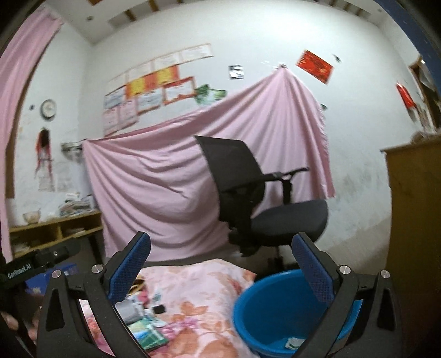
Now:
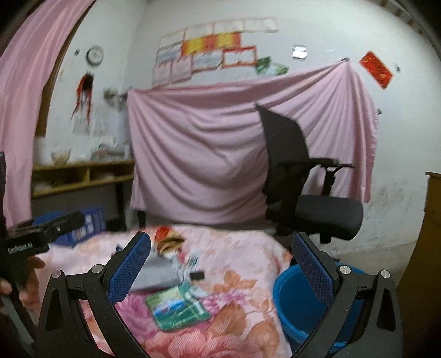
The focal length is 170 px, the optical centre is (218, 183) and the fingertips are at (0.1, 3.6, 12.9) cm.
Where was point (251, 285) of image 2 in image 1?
[203, 311]
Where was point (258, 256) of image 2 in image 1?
[211, 283]
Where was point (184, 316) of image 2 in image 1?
[147, 343]
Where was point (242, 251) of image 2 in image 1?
[197, 282]
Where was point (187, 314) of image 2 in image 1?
[149, 341]
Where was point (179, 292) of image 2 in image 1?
[142, 325]
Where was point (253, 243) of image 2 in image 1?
[207, 272]
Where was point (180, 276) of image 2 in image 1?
[139, 312]
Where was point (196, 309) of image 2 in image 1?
[155, 336]
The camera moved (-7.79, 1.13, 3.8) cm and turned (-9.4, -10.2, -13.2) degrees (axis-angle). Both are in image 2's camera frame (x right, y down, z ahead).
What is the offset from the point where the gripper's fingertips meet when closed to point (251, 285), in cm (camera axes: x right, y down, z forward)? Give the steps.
In image 1: (203, 311)
Lens distortion: too large to triangulate
Estimated depth ≈ 23.0 cm
Right of the camera ≈ 5.1 cm
Down from the camera ≈ 16.0 cm
Offset = (right, down, depth) − fingertips = (5.1, 16.0, 23.0) − (0.1, 3.6, 12.9) = (5.0, 12.4, 10.1) cm
Between the fingers? no
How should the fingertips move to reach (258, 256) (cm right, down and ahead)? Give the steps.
In image 1: (211, 283)
Lens distortion: too large to triangulate
Estimated depth ≈ 30.8 cm
Right of the camera ≈ 7.9 cm
Down from the camera ≈ 14.4 cm
Offset = (right, down, depth) − fingertips = (7.9, 14.4, 30.8) − (0.1, 3.6, 12.9) = (7.8, 10.8, 17.9) cm
Between the fingers? no
